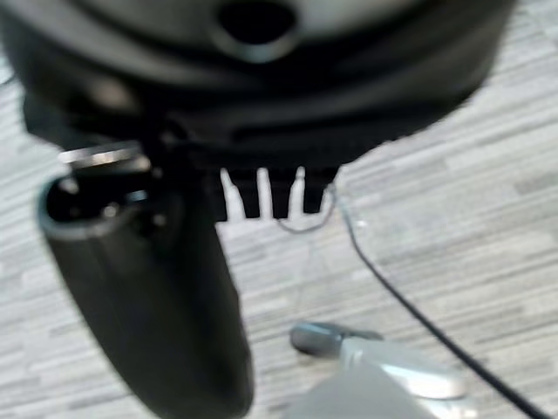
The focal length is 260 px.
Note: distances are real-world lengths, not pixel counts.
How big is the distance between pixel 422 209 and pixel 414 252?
107 millimetres

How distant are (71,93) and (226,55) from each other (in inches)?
1.20

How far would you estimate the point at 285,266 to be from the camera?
0.666 metres

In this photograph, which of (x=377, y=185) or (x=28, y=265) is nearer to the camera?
(x=377, y=185)

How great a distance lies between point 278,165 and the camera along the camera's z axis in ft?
0.227

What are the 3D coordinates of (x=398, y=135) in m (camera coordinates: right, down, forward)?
(0.029, -0.020, 0.063)

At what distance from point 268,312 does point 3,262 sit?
36.96 inches

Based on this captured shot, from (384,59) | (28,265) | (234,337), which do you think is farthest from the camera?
(28,265)

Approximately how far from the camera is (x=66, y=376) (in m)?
0.706

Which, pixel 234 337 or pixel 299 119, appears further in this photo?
pixel 234 337

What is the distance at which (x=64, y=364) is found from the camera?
71.7 centimetres

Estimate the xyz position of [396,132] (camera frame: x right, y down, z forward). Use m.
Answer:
(0.027, -0.020, 0.061)

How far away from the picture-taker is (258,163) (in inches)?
2.67

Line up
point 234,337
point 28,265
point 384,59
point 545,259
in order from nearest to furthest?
point 384,59 → point 234,337 → point 545,259 → point 28,265

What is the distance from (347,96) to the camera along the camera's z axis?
52 mm

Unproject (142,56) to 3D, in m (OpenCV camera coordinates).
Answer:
(-0.024, -0.028, 0.046)

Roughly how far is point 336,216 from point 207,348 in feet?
2.031

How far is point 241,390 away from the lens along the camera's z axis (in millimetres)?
84

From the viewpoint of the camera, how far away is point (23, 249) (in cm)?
86.5

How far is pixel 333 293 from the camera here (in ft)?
2.043

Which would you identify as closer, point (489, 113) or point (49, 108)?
point (49, 108)

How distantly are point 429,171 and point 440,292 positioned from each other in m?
0.292

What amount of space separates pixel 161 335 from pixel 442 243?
0.684 meters
